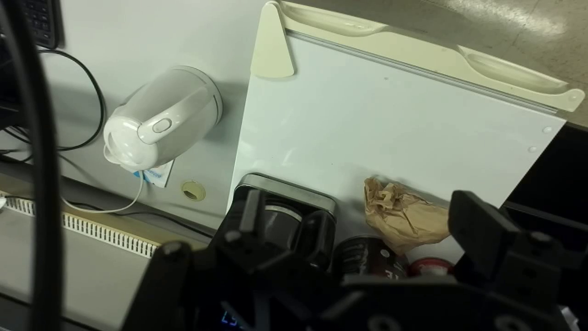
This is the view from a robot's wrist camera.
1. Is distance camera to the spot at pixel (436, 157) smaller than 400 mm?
nope
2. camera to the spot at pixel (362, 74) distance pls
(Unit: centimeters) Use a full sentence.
From where the picture was taken, the spot at pixel (362, 74) is about 51.7 cm away.
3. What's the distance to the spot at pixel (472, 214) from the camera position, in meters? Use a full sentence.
The z-distance from the camera to the spot at pixel (472, 214) is 0.142 m.
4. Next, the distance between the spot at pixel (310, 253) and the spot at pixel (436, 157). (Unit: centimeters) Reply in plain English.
Straight-line distance, the spot at pixel (310, 253) to the spot at pixel (436, 157): 26.1 cm.
